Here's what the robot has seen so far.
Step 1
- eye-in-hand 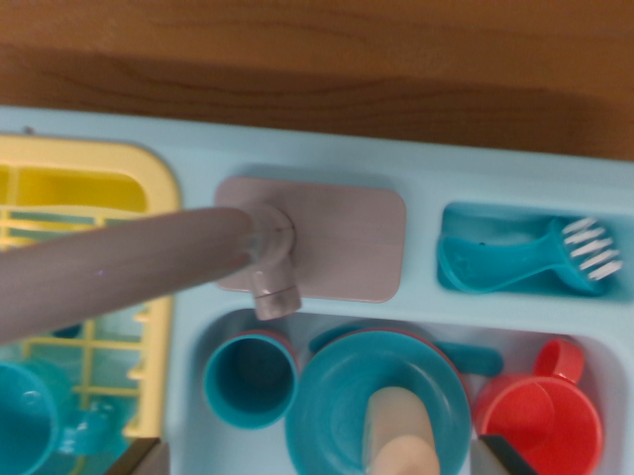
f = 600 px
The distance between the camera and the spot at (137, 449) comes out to 136mm.
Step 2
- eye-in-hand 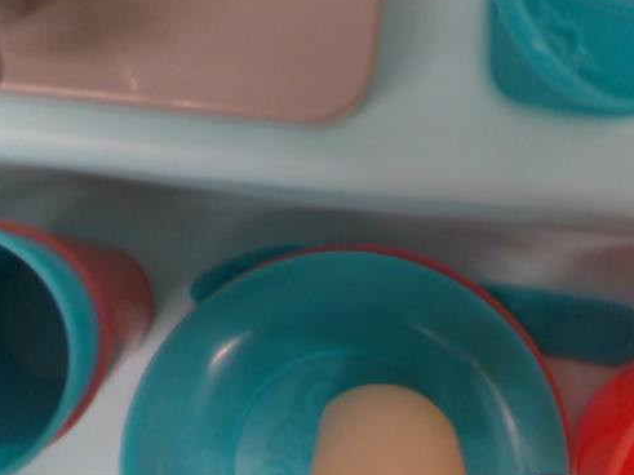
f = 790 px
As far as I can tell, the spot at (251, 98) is 177mm from the camera.
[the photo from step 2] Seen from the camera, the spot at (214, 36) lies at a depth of 176mm.
